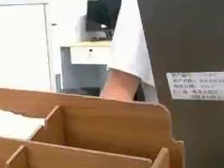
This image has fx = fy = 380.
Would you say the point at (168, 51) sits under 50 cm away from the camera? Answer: Yes
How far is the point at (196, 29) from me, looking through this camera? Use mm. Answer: 337 mm
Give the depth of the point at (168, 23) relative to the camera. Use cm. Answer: 34.1 cm
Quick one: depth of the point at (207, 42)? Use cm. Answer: 34.1 cm
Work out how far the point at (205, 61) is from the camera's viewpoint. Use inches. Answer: 13.8 in
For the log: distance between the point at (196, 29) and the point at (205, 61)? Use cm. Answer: 3.1 cm
